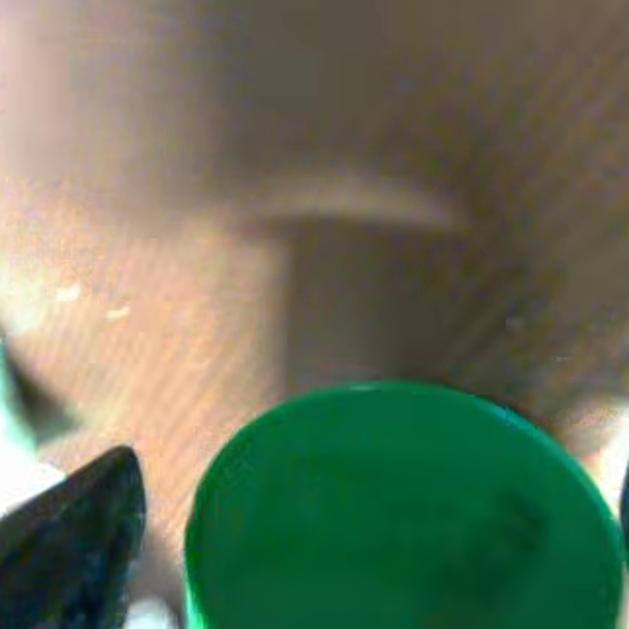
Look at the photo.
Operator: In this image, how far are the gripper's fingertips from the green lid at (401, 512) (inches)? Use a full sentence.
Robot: The green lid at (401, 512) sits 0.2 inches from the gripper's fingertips.
